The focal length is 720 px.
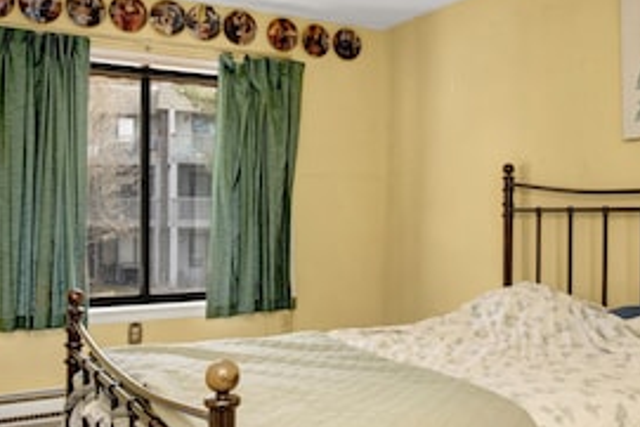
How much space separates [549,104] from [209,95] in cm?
217

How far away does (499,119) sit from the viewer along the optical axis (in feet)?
13.0

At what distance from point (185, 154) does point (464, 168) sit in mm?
1748

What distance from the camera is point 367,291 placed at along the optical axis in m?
4.96

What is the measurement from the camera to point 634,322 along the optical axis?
104 inches

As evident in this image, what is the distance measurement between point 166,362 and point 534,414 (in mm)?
1263

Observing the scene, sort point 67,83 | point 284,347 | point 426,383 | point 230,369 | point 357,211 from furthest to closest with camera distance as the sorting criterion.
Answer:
point 357,211 → point 67,83 → point 284,347 → point 426,383 → point 230,369

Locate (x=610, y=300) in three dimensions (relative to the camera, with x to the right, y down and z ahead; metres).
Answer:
(1.37, 0.41, 3.21)

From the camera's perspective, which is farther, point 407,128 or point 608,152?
point 407,128

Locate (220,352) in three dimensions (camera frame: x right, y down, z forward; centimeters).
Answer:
(-35, 52, 272)

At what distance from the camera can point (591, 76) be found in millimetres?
3339

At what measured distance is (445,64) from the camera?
4.41 metres

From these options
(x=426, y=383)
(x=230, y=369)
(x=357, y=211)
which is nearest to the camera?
(x=230, y=369)

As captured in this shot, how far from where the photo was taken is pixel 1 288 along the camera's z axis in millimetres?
3998

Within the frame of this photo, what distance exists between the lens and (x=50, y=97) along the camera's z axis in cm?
409

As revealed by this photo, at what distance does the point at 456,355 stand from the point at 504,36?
2.02 m

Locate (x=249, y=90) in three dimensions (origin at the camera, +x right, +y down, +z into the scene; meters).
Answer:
(-0.41, -0.76, 4.57)

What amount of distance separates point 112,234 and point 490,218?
2242mm

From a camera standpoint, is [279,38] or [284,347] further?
[279,38]

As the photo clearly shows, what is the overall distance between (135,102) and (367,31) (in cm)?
161

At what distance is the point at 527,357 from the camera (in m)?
2.62

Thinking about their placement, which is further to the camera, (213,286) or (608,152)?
(213,286)

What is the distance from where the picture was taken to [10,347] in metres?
4.06
